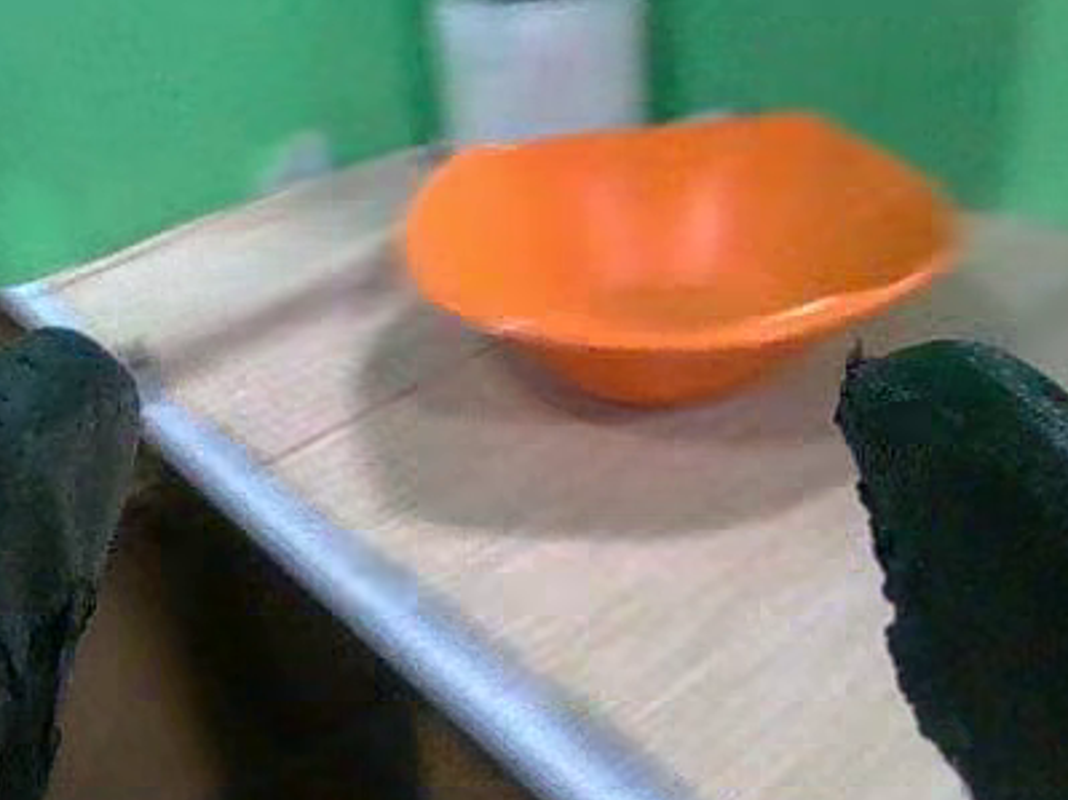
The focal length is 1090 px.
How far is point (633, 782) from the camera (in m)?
0.247
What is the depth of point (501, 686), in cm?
27.6
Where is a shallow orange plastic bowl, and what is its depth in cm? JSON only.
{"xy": [670, 260], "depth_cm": 44.8}
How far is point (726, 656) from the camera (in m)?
0.276
